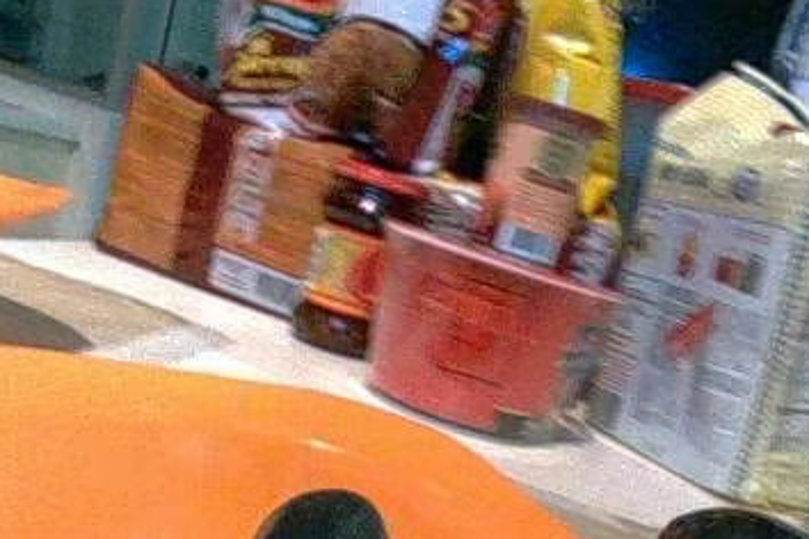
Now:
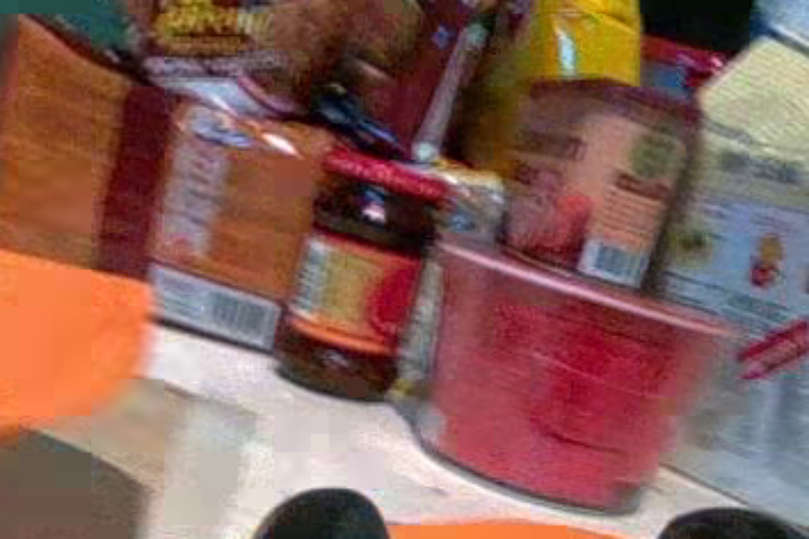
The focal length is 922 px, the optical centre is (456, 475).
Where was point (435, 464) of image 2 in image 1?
[365, 391]
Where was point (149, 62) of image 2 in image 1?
[223, 96]
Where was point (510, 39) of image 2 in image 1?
[508, 79]
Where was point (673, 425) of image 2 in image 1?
[558, 371]
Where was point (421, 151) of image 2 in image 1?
[422, 165]
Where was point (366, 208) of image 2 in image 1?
[361, 204]
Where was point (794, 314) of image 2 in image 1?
[704, 298]
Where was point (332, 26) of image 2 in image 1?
[353, 67]
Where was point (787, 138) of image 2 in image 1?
[715, 151]
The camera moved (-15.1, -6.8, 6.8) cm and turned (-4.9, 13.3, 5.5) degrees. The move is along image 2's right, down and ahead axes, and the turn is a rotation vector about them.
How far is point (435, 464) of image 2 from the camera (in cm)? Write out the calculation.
Match in image 1: (365, 391)
Lens distortion: small
Without the rotation = (365, 391) rotated by (4.9, -13.3, -5.5) degrees = (125, 324)
Parallax in x = 125 - 435 = -310 px
Pixels from centre = 125 - 456 = -331 px
Depth = (focal length · move right - pixels from centre · move ahead) / parallax = (922 · (-15.1) - (-331) · 6.8) / (-310) = (-13922.2 - (-2250.8)) / (-310) = -11671.4 / (-310) = 37.6 cm
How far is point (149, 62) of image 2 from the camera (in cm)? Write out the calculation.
Match in image 1: (223, 96)
Lens distortion: small
Without the rotation = (223, 96) rotated by (4.9, -13.3, -5.5) degrees = (-86, -5)
Parallax in x = -86 - 149 = -235 px
Pixels from centre = -86 - 456 = -542 px
Depth = (focal length · move right - pixels from centre · move ahead) / parallax = (922 · (-15.1) - (-542) · 6.8) / (-235) = (-13922.2 - (-3685.6)) / (-235) = -10236.6 / (-235) = 43.6 cm
